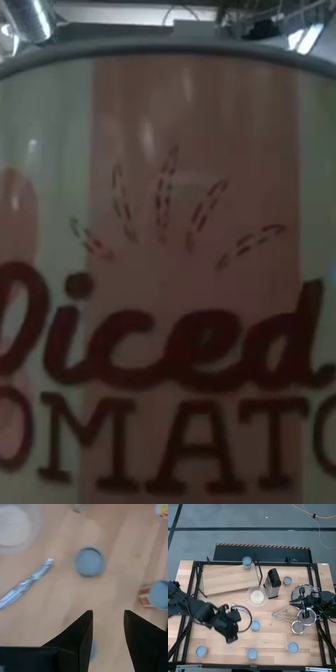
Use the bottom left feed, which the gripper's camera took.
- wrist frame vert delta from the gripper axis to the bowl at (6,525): 3.0 in up
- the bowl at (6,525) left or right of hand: left
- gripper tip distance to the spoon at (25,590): 11.2 in
